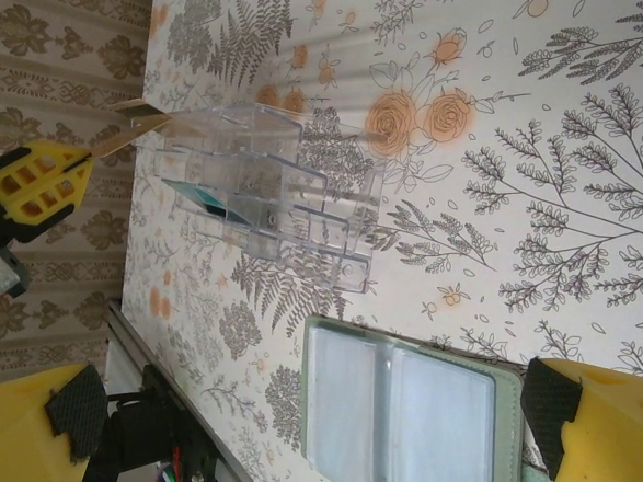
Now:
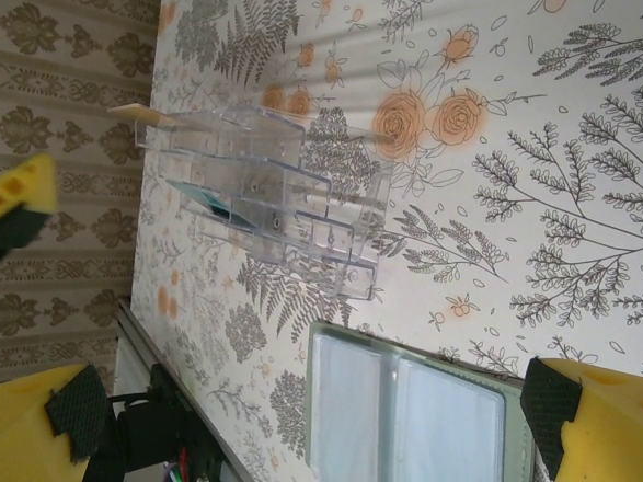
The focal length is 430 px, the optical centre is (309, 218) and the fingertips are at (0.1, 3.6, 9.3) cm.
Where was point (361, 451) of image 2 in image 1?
[357, 440]
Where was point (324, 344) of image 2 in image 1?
[320, 337]
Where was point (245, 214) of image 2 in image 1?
[241, 211]
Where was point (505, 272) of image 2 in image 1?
[494, 261]
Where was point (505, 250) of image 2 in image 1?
[494, 240]
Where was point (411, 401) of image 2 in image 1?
[405, 388]
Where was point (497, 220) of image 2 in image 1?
[486, 212]
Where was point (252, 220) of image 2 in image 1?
[248, 218]
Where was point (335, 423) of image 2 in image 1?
[331, 413]
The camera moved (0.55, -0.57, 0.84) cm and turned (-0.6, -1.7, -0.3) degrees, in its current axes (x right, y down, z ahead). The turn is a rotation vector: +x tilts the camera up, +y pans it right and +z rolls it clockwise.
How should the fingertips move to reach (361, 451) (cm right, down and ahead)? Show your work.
Match in image 1: (357, 440)
Lens distortion: small
With the camera's turn undone = (357, 440) rotated by (0.6, 1.7, 0.3) degrees = (369, 435)
Shift in y = 435 − 451 = -16 px
Pixels from centre = 435 − 218 = 217 px
Depth = (focal length × move down − pixels from centre × move ahead) ÷ shift = (430 × (-0.57) − 217 × 0.84) ÷ (-16) = (-245.1 − 182.28) ÷ (-16) = -427.38 ÷ (-16) = 26.7 cm
Right of the camera ≈ 3.3 cm
Down from the camera ≈ 14.7 cm
Offset = (right, down, depth) − fingertips = (3.3, 14.7, 26.7) − (0.1, 3.6, 9.3) = (3.2, 11.1, 17.4) cm
Between the fingers? no
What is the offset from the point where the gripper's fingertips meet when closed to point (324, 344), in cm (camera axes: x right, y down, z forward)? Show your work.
Match in image 1: (320, 337)
Lens distortion: small
With the camera's turn undone = (320, 337) rotated by (0.6, 1.7, 0.3) degrees = (332, 332)
Shift in y = 332 − 344 = -12 px
Pixels from centre = 332 − 218 = 114 px
Depth = (focal length × move down − pixels from centre × move ahead) ÷ shift = (430 × (-0.57) − 114 × 0.84) ÷ (-12) = (-245.1 − 95.76) ÷ (-12) = -340.86 ÷ (-12) = 28.4 cm
Right of the camera = (x − centre x) × depth ÷ focal length = (324 − 309) × 28.4 ÷ 430 = 1.0 cm
Down from the camera = (y − centre y) × depth ÷ focal length = (344 − 218) × 28.4 ÷ 430 = 8.3 cm
Offset = (right, down, depth) − fingertips = (1.0, 8.3, 28.4) − (0.1, 3.6, 9.3) = (0.9, 4.7, 19.1) cm
Between the fingers? no
